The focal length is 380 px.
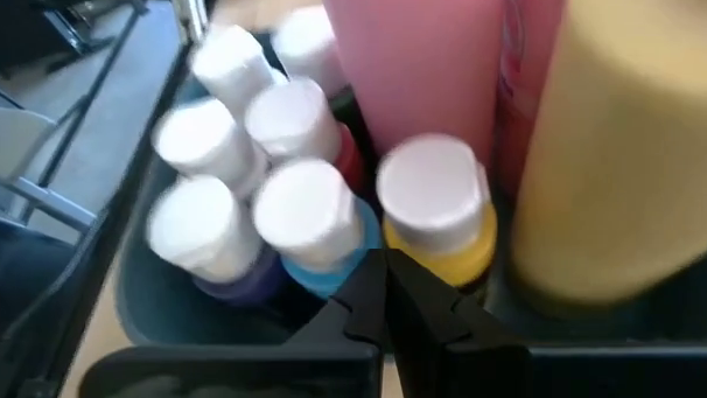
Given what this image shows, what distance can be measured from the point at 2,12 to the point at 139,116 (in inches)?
35.86

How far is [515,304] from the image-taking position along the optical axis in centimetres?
16.6

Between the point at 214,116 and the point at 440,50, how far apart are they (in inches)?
3.09

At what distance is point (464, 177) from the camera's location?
0.095 meters

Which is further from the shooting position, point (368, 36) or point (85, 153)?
point (85, 153)

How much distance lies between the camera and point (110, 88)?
1768 millimetres

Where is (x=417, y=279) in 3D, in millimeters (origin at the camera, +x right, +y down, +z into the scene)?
(14, 18, 83)

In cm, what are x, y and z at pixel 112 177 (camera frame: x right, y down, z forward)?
(-93.3, -8.2, 144.9)

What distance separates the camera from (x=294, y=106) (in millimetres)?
122

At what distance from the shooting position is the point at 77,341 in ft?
0.713

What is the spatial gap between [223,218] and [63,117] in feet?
7.006

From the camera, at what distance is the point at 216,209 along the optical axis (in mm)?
108

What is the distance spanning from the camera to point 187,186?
115 mm

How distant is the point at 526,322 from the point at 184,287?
141 millimetres

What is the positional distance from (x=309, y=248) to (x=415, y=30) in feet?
0.198

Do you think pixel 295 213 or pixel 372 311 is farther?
pixel 295 213

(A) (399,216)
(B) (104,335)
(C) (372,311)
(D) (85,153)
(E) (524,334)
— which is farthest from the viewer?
(D) (85,153)

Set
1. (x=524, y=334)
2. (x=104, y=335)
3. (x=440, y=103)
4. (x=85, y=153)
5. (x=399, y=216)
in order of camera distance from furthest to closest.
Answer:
1. (x=85, y=153)
2. (x=104, y=335)
3. (x=524, y=334)
4. (x=440, y=103)
5. (x=399, y=216)

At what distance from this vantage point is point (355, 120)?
15.0 centimetres

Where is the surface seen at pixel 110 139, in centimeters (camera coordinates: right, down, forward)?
(-102.3, -25.1, 157.2)

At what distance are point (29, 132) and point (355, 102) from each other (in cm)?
51.9

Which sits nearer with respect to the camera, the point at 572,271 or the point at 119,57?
the point at 572,271

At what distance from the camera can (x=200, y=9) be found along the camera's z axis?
337mm
